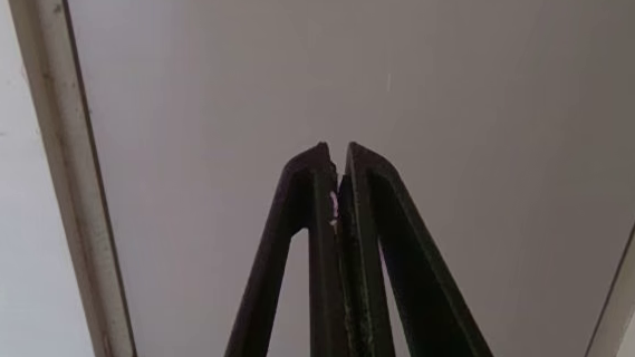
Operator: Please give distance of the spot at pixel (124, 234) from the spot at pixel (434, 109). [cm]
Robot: About 32.4 centimetres apart.
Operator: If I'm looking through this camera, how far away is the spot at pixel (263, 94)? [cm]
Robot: Estimated at 61.3 centimetres.
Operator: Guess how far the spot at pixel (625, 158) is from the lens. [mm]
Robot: I'd say 645 millimetres.
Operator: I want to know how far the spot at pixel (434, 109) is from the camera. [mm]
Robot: The depth is 619 millimetres.
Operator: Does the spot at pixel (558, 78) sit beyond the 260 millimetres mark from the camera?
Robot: yes
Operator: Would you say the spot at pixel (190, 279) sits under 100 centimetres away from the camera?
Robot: yes
